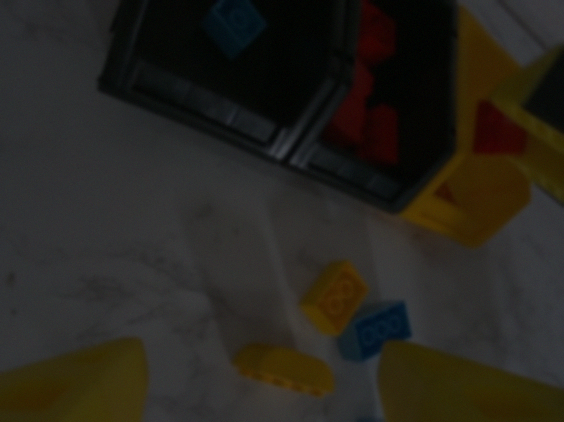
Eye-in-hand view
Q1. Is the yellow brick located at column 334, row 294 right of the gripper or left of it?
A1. Right.

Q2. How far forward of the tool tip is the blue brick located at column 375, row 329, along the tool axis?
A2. 161mm.

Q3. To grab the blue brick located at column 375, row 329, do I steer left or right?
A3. Right.

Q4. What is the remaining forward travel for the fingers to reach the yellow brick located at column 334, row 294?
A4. 162mm.

